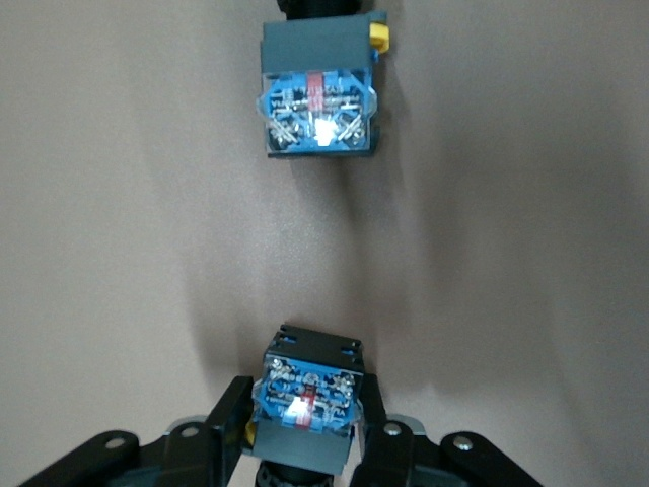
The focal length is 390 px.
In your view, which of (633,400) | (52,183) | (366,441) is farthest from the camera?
(52,183)

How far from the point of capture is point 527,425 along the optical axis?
0.148m

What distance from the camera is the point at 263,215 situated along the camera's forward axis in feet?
0.498

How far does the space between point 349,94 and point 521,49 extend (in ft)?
0.215

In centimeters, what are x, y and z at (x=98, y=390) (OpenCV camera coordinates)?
(-10.1, 6.3, 17.1)

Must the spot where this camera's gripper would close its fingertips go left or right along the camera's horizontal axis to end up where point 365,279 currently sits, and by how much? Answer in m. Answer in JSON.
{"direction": "right", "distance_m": 0.025}

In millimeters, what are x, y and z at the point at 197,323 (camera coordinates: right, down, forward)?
(-54, 31, 161)

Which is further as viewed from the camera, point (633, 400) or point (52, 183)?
point (52, 183)

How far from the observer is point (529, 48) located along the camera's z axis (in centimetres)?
13.2

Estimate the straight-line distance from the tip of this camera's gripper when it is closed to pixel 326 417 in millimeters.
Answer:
38

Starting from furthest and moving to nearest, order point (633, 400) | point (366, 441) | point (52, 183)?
point (52, 183) → point (633, 400) → point (366, 441)

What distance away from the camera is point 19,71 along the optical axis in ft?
0.518

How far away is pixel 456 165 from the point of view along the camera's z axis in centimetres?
14.0

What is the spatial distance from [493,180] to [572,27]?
5.5cm

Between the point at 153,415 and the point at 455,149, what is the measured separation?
0.541ft

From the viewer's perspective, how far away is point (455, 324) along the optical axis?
0.147 metres

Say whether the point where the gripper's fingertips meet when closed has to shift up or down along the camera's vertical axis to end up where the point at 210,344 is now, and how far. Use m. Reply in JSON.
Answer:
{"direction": "up", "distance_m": 0.023}

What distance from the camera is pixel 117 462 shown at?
10.0 cm

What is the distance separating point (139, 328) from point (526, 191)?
16.1 cm

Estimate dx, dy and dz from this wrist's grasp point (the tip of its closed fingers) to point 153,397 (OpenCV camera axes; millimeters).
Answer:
(-65, 2, 4)

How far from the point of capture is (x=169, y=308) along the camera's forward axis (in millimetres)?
162

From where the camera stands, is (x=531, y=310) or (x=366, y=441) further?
(x=531, y=310)

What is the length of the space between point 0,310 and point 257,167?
0.134 m

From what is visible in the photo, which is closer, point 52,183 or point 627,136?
point 627,136

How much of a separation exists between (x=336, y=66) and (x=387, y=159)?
0.130ft

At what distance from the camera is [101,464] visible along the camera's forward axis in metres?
0.098

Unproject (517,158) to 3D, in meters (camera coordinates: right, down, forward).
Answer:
(0.067, -0.031, 0.137)
